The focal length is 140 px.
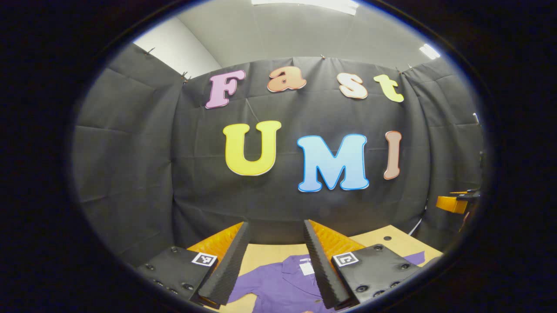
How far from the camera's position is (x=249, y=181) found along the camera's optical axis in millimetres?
722

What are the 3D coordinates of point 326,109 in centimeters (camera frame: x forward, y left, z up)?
(67.9, -25.5, 31.9)

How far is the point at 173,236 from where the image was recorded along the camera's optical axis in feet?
2.451

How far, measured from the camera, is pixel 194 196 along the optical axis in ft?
2.521

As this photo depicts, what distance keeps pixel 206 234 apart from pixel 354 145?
1169 mm

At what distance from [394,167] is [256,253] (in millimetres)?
969

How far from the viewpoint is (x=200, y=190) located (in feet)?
2.510

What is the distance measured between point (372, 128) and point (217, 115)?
94.5 centimetres

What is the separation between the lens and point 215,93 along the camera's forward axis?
2.561ft

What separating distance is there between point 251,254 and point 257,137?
73.7 cm

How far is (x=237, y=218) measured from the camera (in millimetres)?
743

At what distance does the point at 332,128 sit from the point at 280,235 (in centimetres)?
74.9

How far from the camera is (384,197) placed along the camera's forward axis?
2.156ft

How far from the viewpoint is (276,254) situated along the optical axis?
1.935ft

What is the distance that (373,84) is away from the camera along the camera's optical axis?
2.150ft

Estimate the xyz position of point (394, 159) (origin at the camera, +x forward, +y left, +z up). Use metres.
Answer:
(0.624, -0.692, 0.014)

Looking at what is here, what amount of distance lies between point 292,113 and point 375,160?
0.560 meters

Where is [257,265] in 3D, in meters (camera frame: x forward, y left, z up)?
(0.480, 0.104, -0.569)
